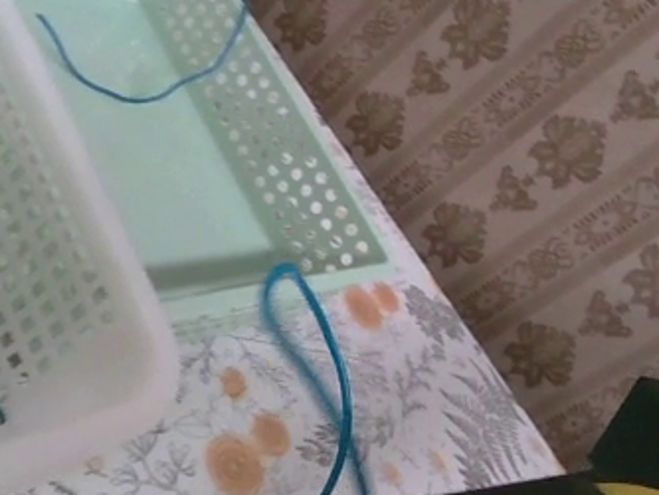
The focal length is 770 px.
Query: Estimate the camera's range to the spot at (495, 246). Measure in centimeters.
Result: 75.7 cm
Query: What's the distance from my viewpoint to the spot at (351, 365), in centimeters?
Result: 57.0 cm
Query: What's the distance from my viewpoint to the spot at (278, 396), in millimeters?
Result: 496 mm
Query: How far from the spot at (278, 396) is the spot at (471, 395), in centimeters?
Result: 23.0 cm
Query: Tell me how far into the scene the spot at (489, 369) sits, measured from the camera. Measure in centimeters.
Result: 71.1 cm
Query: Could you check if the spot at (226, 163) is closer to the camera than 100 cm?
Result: yep
